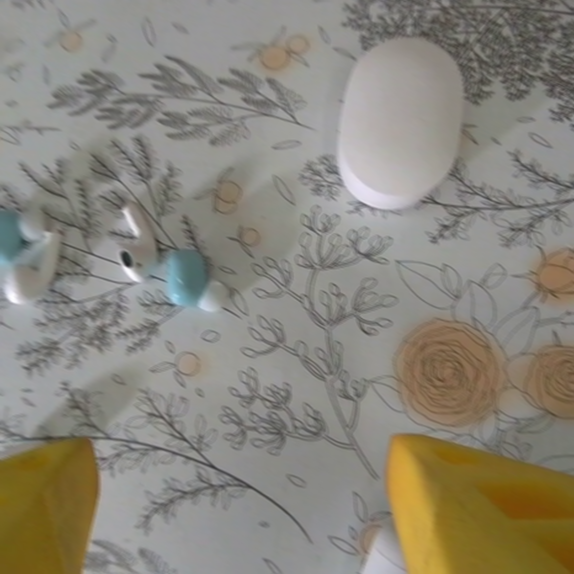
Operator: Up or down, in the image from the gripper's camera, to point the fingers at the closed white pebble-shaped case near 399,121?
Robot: Up
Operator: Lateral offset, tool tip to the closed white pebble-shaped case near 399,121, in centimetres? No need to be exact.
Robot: 6cm to the right
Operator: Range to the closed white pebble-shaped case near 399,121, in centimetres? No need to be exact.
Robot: 16cm
